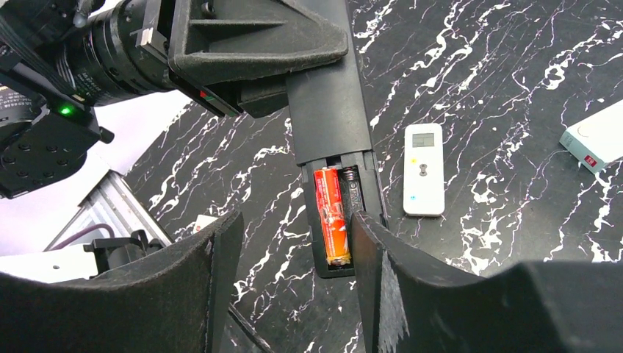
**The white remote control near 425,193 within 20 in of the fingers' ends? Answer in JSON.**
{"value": true}

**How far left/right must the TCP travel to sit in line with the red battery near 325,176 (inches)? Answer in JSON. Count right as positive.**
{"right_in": 0.5}

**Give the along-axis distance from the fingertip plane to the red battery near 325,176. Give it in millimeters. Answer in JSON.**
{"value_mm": 8}

